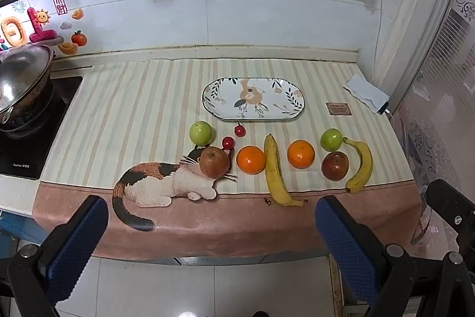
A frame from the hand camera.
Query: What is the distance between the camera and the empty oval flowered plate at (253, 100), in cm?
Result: ~69.6cm.
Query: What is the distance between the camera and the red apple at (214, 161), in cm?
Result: ~51.6cm.
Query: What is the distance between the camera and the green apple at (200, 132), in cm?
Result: ~57.3cm.
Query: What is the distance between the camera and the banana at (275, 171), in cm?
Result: ~52.2cm.
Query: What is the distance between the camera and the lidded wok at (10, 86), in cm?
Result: ~53.5cm.
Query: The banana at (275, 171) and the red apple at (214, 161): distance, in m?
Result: ~0.134m.
